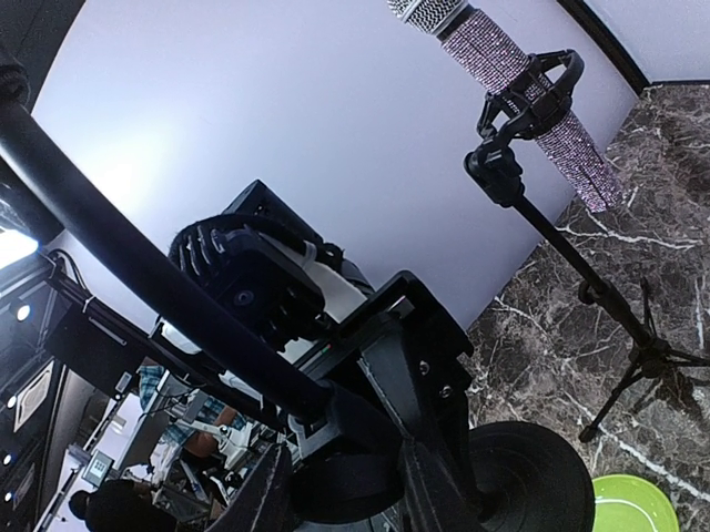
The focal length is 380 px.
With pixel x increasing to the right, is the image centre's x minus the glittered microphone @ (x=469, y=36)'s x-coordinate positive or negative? Negative
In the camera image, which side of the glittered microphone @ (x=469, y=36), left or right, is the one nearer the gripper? Left
